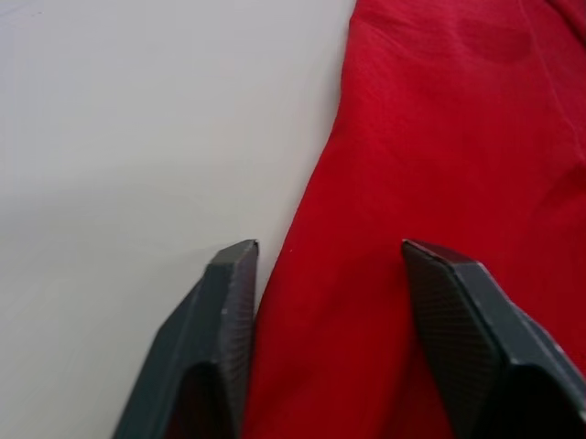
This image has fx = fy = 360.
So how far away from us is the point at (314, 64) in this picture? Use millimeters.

About 157 millimeters

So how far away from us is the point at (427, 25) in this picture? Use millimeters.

About 161 millimeters

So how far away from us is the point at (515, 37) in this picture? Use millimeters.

About 161 millimeters

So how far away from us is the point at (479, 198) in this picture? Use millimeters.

About 112 millimeters

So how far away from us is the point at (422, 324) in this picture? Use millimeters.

About 83 millimeters

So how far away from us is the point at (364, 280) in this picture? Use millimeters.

About 93 millimeters

